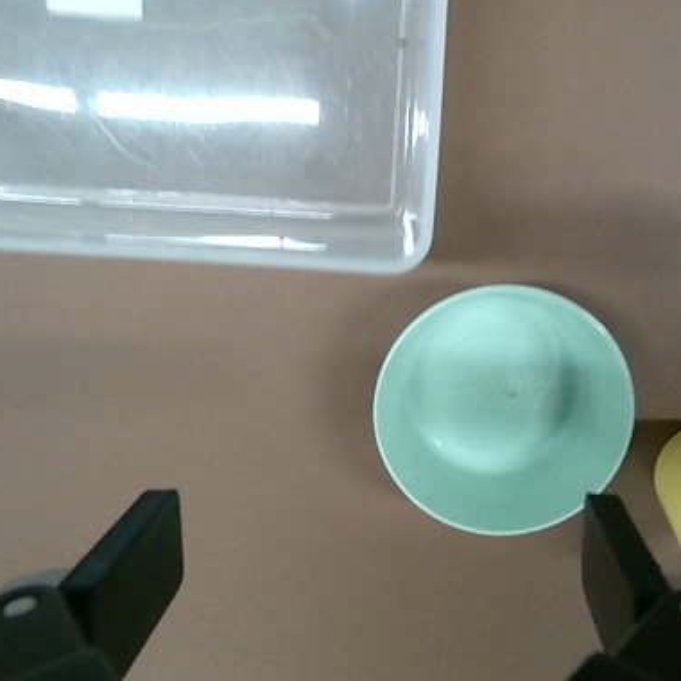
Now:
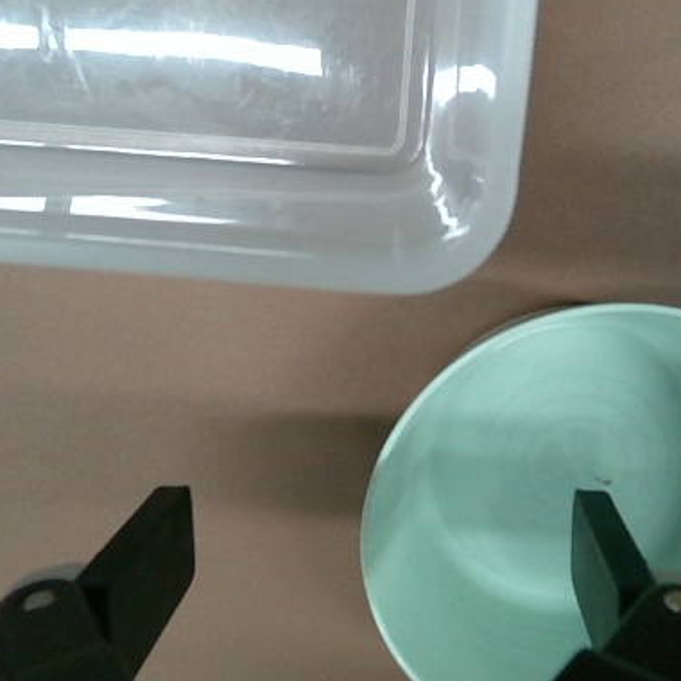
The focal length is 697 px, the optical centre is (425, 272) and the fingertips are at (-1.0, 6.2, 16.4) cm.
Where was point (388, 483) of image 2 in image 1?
[386, 390]
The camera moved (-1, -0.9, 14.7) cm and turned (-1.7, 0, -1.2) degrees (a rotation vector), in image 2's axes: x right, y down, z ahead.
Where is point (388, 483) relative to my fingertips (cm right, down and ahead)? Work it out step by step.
In image 1: (386, 390)
Lens distortion: small
Corrected for the turn = (386, 390) rotated by (1.7, 0, 1.2) degrees = (384, 368)
Parallax in y = 368 − 483 = -115 px
Pixels from centre = 368 − 272 = 96 px
Depth = (focal length × move down − pixels from centre × move ahead) ÷ parallax = (697 × (-0.9) − 96 × 14.7) ÷ (-115) = (-627.3 − 1411.2) ÷ (-115) = -2038.5 ÷ (-115) = 17.7 cm
Right of the camera = (x − centre x) × depth ÷ focal length = (388 − 425) × 17.7 ÷ 697 = -0.9 cm
Down from the camera = (y − centre y) × depth ÷ focal length = (483 − 272) × 17.7 ÷ 697 = 5.4 cm
Offset = (right, down, depth) − fingertips = (-0.9, 5.4, 17.7) − (-1.0, 6.2, 16.4) = (0.1, -0.8, 1.3) cm
Between the fingers? maybe
